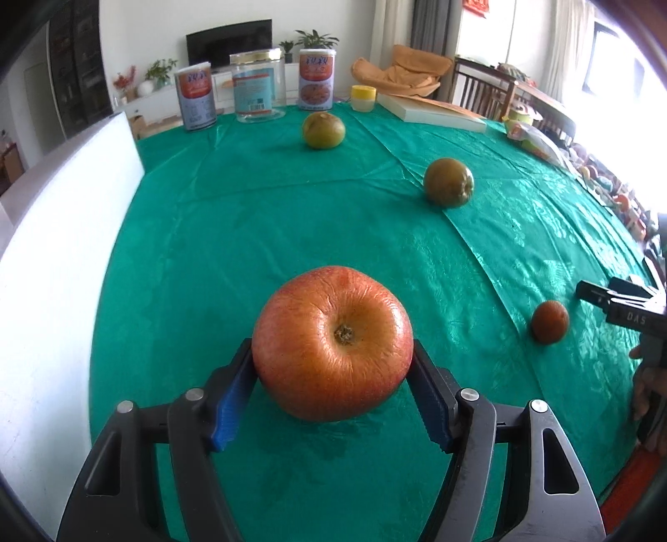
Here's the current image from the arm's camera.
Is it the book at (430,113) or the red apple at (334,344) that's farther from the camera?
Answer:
the book
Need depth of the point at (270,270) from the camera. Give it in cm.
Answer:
17.1 centimetres
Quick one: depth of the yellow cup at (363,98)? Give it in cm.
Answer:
38.7 centimetres
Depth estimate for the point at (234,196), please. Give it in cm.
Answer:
22.3 centimetres
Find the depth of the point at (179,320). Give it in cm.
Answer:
14.4 centimetres
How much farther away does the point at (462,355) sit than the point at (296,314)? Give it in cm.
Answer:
4.8 centimetres
